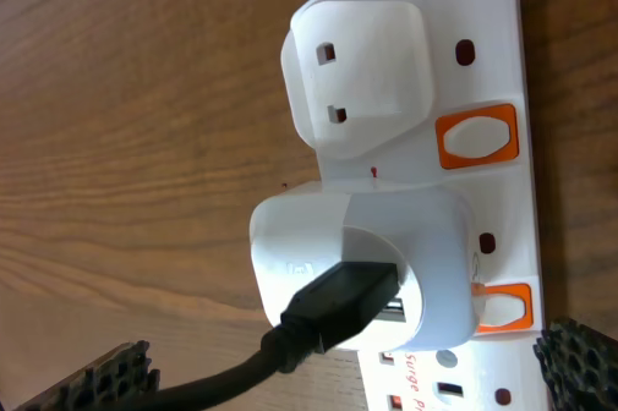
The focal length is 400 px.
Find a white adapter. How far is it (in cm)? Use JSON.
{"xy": [403, 71], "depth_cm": 11.0}
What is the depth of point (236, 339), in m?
0.23
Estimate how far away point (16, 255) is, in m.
0.34
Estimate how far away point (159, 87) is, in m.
0.20
